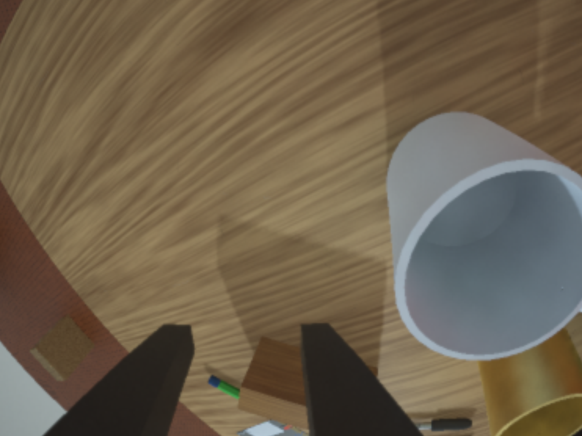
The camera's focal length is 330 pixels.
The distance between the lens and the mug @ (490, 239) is 158 millimeters.
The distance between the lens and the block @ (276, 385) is 204 millimeters.
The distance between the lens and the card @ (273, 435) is 315 millimeters.
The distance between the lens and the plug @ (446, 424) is 237 millimeters.
